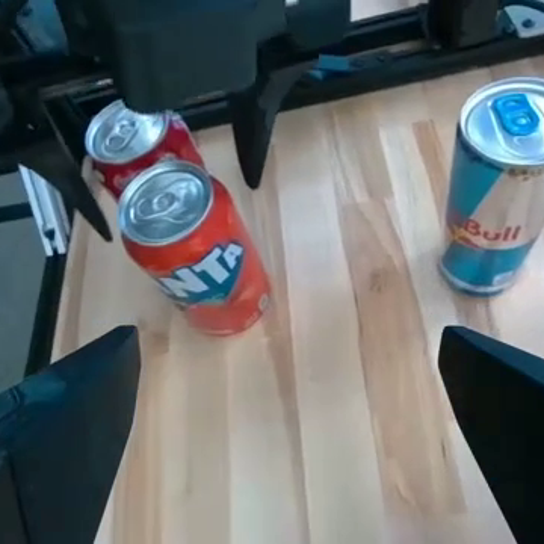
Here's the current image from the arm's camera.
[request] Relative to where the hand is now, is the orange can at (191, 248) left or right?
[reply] left
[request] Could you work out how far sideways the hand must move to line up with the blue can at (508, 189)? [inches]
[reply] 4.1in to the right
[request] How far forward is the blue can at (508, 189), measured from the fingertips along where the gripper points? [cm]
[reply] about 12.5cm
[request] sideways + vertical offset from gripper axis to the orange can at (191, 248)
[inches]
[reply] 1.7in to the left; 0.9in down
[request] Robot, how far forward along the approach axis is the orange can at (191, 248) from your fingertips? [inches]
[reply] about 5.7in
